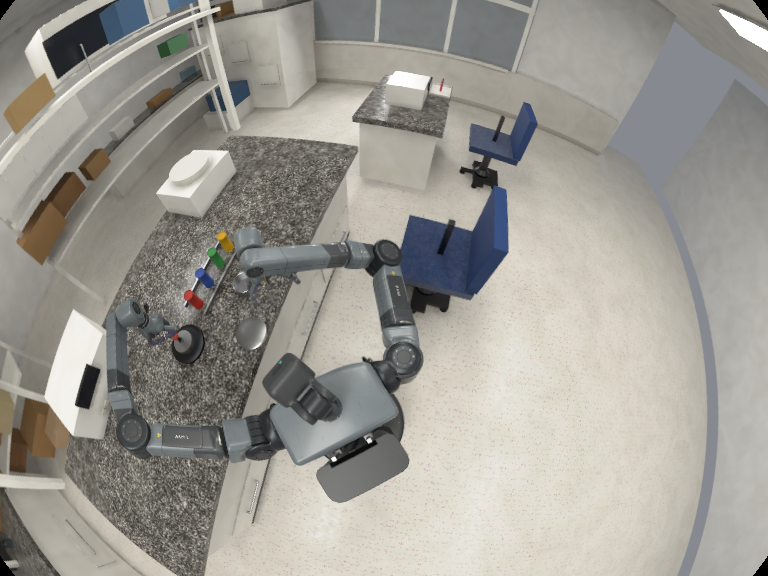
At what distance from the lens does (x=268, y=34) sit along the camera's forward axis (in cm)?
244.6

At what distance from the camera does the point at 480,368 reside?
2.034 meters

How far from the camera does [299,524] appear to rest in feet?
4.675

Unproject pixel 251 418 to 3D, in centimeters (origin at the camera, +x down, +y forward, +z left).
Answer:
(35.0, 64.5, 35.6)

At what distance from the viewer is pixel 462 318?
2216 millimetres

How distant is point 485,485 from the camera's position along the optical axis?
1.618m

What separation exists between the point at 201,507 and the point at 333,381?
3.133 feet

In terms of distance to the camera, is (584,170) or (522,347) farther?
(584,170)

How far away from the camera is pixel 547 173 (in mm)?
3254

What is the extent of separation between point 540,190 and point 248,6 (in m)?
4.713

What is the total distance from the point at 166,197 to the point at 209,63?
3.631 meters

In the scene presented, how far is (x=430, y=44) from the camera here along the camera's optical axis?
317.8 cm

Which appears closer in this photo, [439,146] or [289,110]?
[439,146]

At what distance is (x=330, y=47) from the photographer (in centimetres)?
347.6

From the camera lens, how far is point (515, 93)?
11.440 feet

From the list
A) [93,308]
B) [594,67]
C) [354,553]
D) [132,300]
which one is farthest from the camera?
[594,67]

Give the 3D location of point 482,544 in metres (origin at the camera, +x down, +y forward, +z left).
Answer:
(1.901, 1.385, -0.730)

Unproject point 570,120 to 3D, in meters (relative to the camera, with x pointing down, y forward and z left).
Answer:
(-2.868, 3.490, -3.193)

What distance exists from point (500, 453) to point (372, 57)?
545.7 centimetres

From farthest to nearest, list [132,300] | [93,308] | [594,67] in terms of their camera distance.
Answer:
[594,67]
[93,308]
[132,300]

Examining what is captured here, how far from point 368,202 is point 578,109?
159.27 inches

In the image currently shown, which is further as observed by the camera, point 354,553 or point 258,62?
point 258,62

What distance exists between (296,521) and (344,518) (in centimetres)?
34.7
